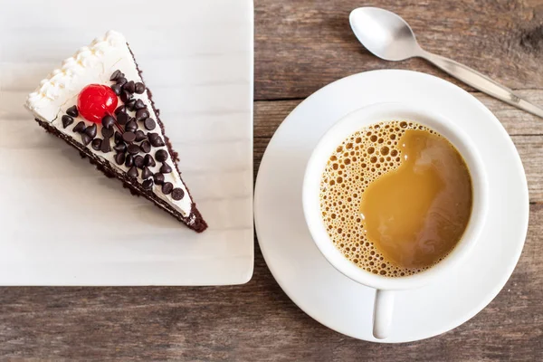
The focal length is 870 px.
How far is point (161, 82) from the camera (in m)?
0.49
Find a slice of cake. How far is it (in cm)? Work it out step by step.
Pixel: (115, 123)
Edge pixels: (64, 61), (198, 232)
Size in the image = √((198 - 64)² + (232 - 61)²) = 217 px
True size ≈ 11.7 cm
Distance from the camera = focal length · true size / size in the image = 870 · 11.7 / 217 = 46.9 cm
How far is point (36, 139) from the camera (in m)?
0.49
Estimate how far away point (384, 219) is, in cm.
45.1
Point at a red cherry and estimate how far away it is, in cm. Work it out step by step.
Pixel: (96, 102)
Edge pixels: (79, 111), (114, 92)
Size in the image = √((114 - 79)² + (111 - 92)²) = 40 px
True size ≈ 2.1 cm
Distance from the camera = focal length · true size / size in the image = 870 · 2.1 / 40 = 45.7 cm
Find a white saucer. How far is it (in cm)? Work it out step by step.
Pixel: (347, 292)
Edge pixels: (257, 195), (526, 230)
Size in the image = √((526 - 257)² + (230 - 195)²) = 271 px
True size ≈ 14.8 cm
Distance from the camera = focal length · true size / size in the image = 870 · 14.8 / 271 = 47.5 cm
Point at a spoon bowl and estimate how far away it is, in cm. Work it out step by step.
Pixel: (384, 33)
Edge pixels: (351, 13), (419, 55)
Size in the image = √((419 - 351)² + (55 - 13)²) = 80 px
True size ≈ 4.7 cm
Distance from the camera = focal length · true size / size in the image = 870 · 4.7 / 80 = 51.1 cm
